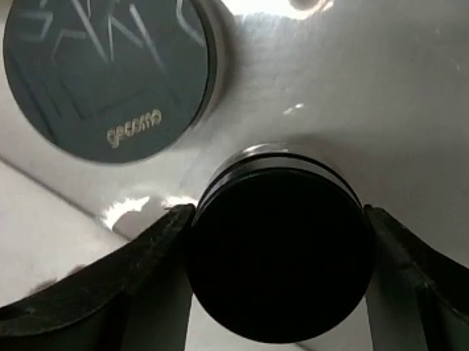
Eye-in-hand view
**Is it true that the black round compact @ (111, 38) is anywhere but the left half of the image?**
no

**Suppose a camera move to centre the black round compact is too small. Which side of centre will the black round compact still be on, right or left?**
left

